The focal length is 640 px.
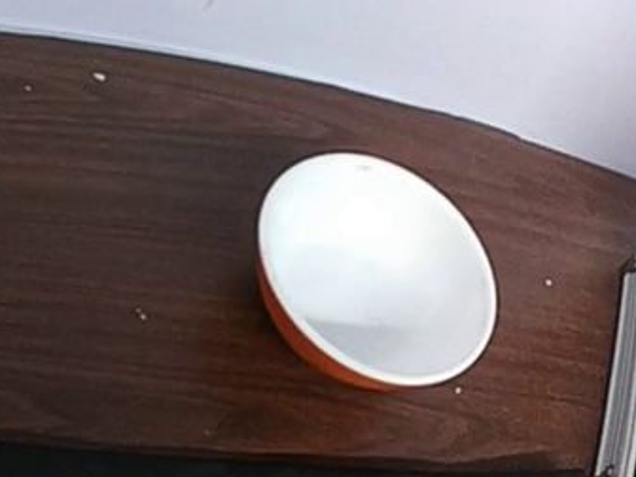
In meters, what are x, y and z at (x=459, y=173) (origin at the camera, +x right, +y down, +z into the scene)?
(0.096, -0.046, 0.427)

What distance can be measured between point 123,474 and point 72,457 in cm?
2.2

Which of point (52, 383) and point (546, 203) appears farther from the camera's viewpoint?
point (546, 203)

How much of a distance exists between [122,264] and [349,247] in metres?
0.111

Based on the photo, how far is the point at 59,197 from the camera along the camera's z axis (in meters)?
0.297

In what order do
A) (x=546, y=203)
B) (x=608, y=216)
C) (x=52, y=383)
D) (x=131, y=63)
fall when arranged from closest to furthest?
(x=52, y=383) < (x=131, y=63) < (x=546, y=203) < (x=608, y=216)

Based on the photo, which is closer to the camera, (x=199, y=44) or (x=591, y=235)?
(x=199, y=44)

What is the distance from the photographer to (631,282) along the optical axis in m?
0.426

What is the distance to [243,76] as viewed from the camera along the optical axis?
39.7cm

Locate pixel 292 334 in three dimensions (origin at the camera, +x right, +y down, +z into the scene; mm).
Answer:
(-10, 39, 255)

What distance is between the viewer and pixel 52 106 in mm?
327

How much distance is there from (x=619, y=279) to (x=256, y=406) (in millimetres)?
308

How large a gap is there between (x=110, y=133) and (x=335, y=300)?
15.1 centimetres

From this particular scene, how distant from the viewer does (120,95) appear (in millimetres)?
350

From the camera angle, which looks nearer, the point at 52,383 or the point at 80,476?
the point at 80,476

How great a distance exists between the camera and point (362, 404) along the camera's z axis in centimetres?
29.7

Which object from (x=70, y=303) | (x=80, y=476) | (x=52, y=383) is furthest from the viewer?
(x=70, y=303)

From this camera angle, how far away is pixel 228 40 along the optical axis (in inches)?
16.07

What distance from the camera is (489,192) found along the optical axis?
0.429 metres

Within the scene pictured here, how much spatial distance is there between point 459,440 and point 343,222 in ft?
0.409

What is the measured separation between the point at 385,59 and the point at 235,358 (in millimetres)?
247

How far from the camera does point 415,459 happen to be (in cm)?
29.2

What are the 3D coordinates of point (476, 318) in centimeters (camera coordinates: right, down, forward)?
(7.4, 3.6, 28.8)
